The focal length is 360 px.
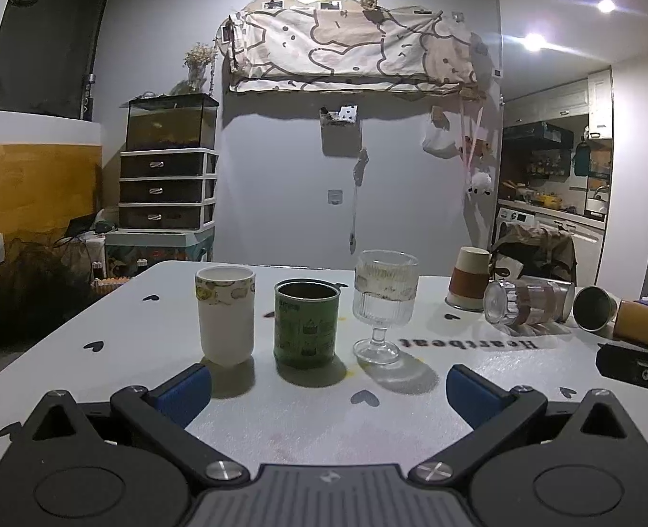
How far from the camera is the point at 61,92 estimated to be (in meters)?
1.008

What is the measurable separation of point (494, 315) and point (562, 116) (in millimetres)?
2616

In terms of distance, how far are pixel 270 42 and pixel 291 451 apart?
1.362 metres

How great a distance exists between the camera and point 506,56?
197.6cm

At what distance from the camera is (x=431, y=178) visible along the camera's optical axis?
132.6cm

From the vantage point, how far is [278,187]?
1.340 m

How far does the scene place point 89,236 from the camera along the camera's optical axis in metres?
1.068

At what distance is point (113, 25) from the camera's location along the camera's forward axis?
113.1 cm

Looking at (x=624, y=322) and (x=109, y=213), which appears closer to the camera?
(x=624, y=322)

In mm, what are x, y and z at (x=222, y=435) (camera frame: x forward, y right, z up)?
(264, -86, -142)

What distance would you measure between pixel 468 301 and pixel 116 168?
1.420 metres

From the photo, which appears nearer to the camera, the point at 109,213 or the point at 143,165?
the point at 143,165

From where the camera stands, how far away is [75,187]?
112.6cm

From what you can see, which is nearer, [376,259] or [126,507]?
[126,507]

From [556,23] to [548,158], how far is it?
6.227 ft

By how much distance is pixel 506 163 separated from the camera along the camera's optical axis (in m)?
3.283

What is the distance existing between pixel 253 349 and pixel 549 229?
4.914ft

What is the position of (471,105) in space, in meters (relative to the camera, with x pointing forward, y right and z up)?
(1.230, 0.578, 0.635)

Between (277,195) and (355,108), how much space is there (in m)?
0.445

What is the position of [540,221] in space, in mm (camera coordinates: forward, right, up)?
(2509, 1755, 370)

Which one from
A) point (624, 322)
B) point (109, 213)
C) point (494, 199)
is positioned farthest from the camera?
point (494, 199)

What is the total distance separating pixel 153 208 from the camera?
3.685 feet

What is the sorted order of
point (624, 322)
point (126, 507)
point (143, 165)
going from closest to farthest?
point (126, 507)
point (624, 322)
point (143, 165)
